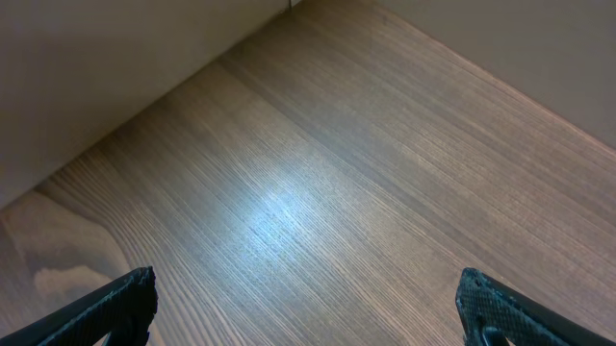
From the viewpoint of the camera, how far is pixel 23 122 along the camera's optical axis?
1.246 feet

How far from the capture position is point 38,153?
0.417 metres

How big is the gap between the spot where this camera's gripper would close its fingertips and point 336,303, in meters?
0.289

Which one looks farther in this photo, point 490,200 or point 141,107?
point 141,107

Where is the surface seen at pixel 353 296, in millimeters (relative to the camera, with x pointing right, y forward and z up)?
(51, 361, -142)

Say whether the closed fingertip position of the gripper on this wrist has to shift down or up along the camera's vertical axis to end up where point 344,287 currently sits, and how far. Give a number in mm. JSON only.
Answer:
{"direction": "down", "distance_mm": 100}

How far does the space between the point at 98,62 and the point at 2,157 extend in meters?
0.167

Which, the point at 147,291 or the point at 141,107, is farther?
the point at 141,107

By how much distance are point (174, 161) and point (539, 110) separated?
0.538 m

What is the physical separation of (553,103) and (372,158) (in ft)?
0.899

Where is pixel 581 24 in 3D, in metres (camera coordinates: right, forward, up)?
(0.315, 0.359, 0.173)

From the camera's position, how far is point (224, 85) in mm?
503

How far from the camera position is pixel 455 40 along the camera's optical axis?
1.637 ft

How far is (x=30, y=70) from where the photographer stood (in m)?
0.351

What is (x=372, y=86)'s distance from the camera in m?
0.489

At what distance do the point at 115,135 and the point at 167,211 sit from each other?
0.540ft

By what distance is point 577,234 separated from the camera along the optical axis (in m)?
0.380

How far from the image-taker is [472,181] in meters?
0.415

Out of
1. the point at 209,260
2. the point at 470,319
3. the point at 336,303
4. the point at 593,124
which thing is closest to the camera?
the point at 470,319

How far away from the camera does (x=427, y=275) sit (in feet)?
1.203

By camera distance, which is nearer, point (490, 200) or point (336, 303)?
point (336, 303)

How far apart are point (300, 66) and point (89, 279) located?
0.423 m

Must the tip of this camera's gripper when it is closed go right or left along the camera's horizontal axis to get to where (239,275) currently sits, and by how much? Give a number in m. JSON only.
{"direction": "left", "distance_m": 0.084}

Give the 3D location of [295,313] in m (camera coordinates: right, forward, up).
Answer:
(-0.017, 0.357, -0.160)

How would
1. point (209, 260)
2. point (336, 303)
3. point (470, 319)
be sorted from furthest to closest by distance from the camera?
point (209, 260) > point (336, 303) > point (470, 319)

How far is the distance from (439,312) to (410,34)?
0.438 metres

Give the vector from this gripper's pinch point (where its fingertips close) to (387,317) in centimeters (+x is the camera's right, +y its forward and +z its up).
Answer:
(8.8, 25.5, -12.8)
